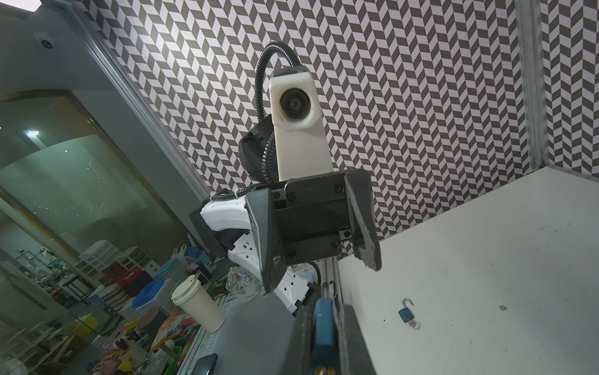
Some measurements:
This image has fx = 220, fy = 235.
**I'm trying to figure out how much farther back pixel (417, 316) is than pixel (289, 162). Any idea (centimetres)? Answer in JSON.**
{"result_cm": 26.3}

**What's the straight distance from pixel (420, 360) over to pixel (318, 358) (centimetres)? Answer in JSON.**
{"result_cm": 46.1}

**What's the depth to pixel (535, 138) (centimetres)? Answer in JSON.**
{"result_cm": 58.2}

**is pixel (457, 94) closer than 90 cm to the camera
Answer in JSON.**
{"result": true}

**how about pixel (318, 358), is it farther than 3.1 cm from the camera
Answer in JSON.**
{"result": true}

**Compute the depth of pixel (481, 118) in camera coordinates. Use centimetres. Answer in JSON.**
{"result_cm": 60.3}

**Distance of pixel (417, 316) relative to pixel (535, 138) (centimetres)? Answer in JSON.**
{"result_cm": 61.6}

